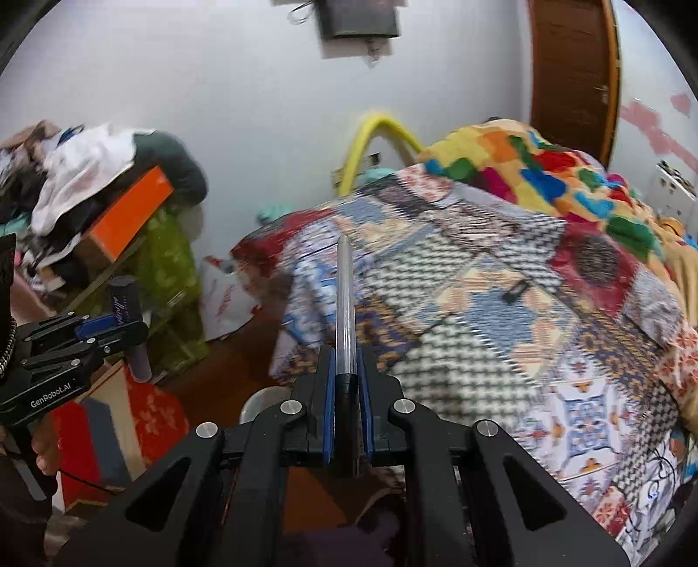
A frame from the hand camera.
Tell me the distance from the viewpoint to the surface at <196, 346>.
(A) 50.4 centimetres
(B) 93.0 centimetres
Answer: B
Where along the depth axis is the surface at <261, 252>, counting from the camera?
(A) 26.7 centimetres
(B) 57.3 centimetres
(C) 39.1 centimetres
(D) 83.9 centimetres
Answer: B
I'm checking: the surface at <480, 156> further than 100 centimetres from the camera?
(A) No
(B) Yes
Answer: A
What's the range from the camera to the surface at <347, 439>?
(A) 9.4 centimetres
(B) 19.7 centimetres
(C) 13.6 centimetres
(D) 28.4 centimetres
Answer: A
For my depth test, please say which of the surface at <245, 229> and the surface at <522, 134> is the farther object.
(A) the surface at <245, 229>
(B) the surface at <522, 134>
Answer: A
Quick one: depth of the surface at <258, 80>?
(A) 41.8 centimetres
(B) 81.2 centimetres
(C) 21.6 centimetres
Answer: B
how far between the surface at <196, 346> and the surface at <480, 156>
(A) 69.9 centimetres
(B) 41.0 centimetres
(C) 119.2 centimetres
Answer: C
